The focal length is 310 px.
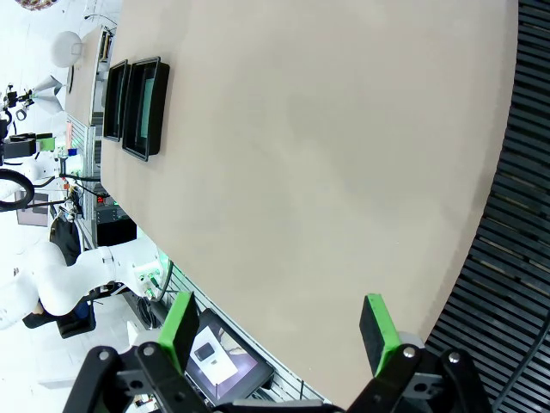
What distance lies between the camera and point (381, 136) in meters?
0.249

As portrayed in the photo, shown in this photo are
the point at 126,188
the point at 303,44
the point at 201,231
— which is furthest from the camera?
the point at 126,188

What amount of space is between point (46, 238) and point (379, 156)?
3.332 meters

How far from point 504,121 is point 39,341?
3383 mm

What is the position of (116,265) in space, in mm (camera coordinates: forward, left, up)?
(804, 457, -145)

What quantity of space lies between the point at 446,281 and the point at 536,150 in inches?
5.04

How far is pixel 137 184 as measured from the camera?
628mm

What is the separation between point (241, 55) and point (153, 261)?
0.703 m

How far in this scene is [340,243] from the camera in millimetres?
294

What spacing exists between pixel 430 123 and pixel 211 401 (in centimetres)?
63.3

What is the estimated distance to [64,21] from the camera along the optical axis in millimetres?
2137

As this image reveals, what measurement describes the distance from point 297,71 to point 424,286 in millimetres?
244

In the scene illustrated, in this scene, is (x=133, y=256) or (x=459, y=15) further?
(x=133, y=256)

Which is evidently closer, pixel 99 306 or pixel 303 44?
pixel 303 44

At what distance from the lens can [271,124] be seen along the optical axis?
1.096 ft

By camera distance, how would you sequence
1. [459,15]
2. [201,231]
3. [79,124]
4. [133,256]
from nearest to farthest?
[459,15]
[201,231]
[133,256]
[79,124]

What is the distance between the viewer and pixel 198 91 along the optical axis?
42.6cm

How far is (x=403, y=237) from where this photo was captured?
0.248m

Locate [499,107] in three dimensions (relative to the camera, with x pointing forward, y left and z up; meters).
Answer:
(0.175, -0.167, 0.080)

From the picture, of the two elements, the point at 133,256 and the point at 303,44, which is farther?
the point at 133,256

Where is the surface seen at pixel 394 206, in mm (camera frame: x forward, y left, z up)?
(250, -102, 7)

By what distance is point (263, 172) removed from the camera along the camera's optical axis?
1.161ft

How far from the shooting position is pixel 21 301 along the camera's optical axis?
61.7 centimetres
